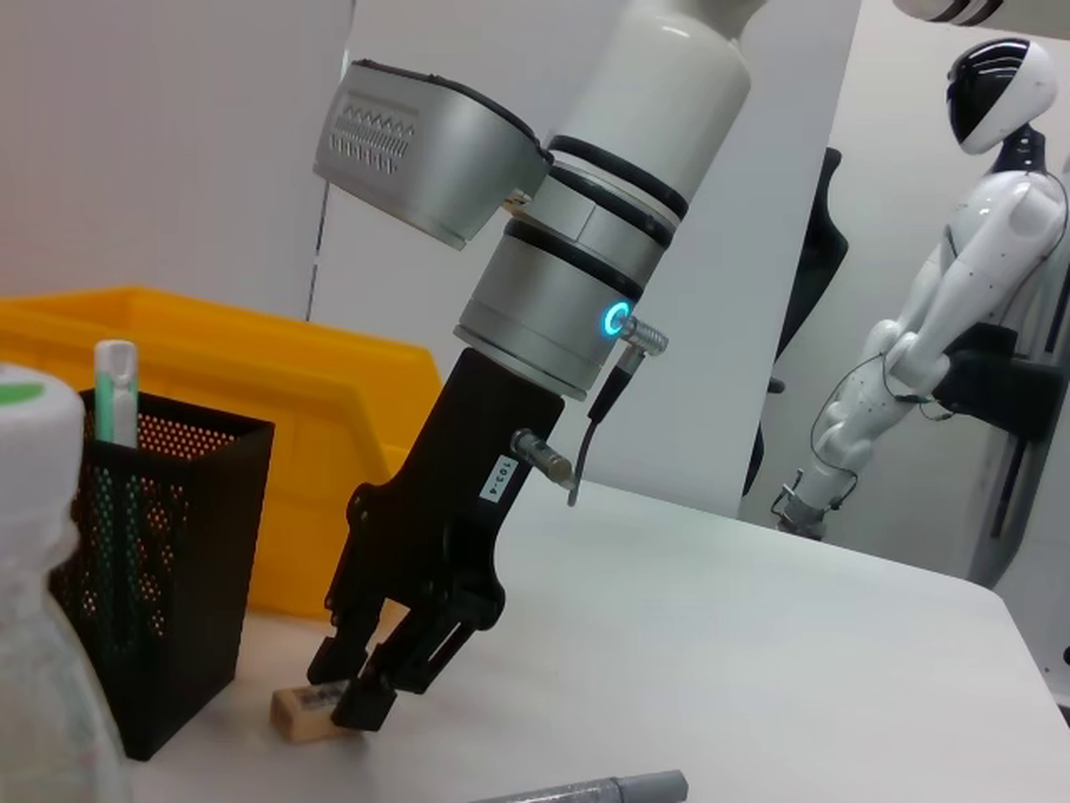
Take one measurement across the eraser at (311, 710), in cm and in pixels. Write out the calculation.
Physical size ≈ 2.2 cm
Edges: (308, 687), (315, 742)
Apparent size = √((315 - 308)² + (742 - 687)²) = 55 px
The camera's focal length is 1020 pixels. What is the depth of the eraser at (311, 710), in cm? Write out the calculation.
Depth = focal length · physical size / apparent size = 1020 · 2.2 / 55 = 40.8 cm
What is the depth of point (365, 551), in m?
0.378
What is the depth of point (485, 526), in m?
0.374
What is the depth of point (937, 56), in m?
2.240
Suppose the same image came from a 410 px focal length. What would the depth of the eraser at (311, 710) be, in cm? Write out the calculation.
Depth = focal length · physical size / apparent size = 410 · 2.2 / 55 = 16.4 cm
